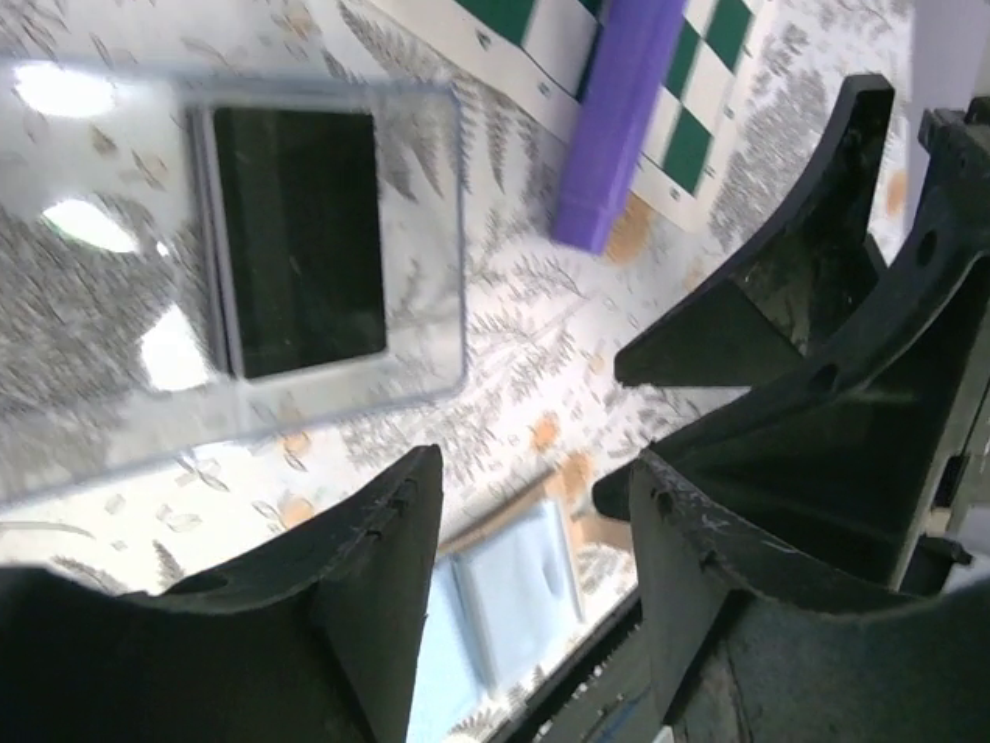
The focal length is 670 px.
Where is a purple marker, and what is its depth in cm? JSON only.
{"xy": [604, 142], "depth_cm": 29.5}
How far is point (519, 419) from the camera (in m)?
0.33
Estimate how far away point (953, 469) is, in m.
0.16
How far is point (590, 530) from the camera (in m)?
0.39
